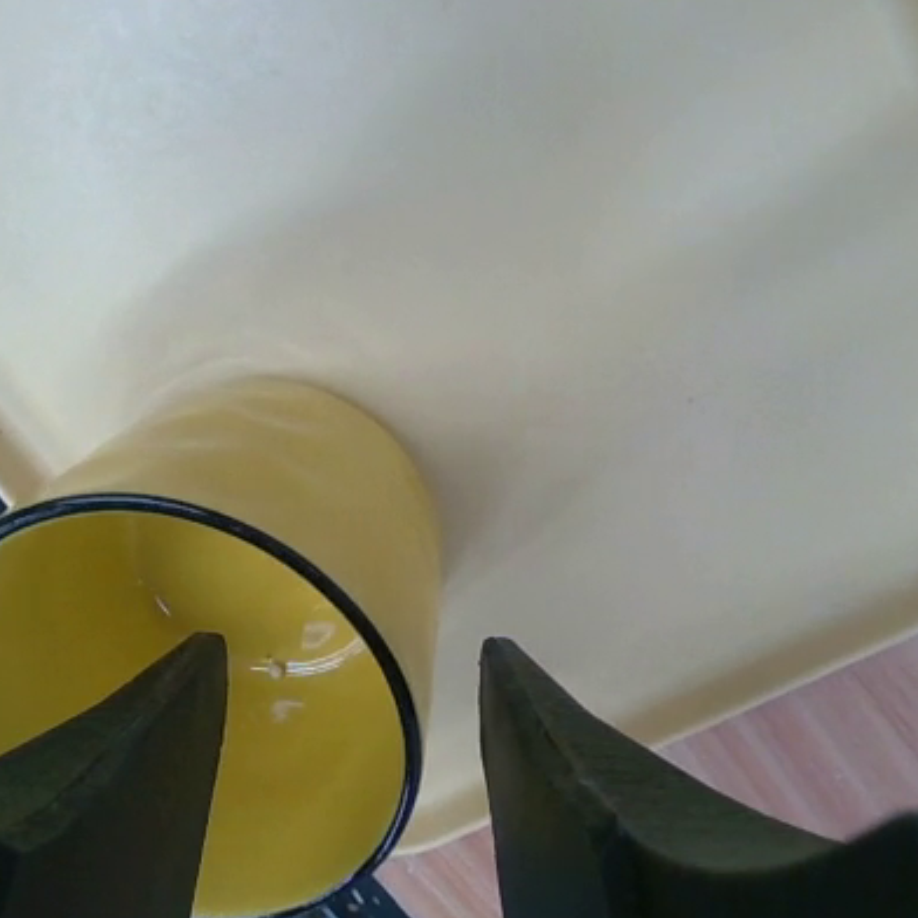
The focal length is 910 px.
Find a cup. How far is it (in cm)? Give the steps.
Pixel: (258, 516)
Opposite edges: (18, 508), (420, 751)
Size in the image = √((420 - 18)² + (751 - 508)²) = 470 px
True size ≈ 7.3 cm
Depth = focal length × true size / size in the image = 910 × 7.3 / 470 = 14.1 cm
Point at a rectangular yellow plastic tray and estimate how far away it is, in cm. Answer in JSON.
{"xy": [694, 270], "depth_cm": 18.9}
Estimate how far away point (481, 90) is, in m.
0.181
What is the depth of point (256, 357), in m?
0.211
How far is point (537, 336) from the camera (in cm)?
20.0
